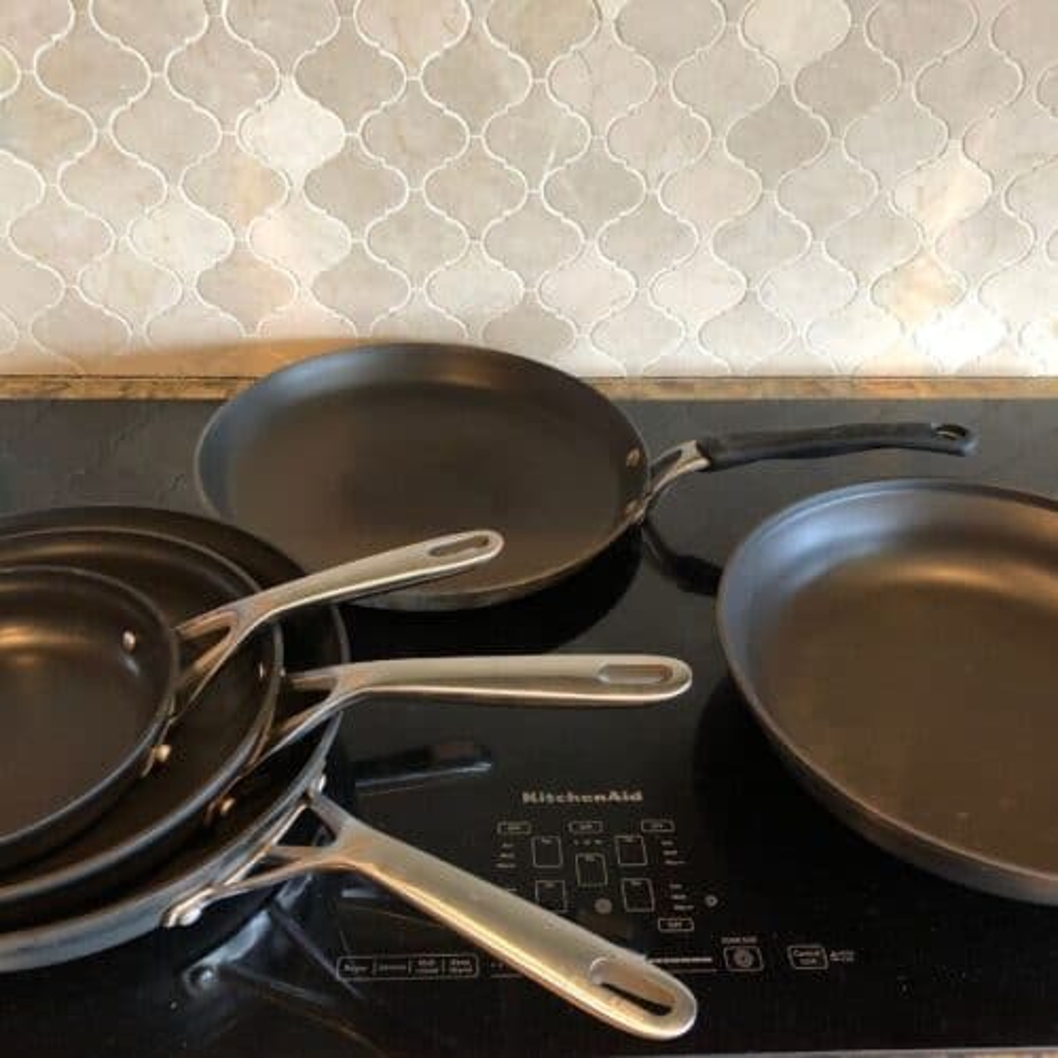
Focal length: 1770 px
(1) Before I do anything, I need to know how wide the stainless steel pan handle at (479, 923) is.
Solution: About 1.0 inches.
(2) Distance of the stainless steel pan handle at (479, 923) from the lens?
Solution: About 32.0 inches.
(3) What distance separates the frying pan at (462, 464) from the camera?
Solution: About 46.3 inches.
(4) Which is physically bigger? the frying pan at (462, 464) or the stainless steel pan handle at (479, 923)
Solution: The frying pan.
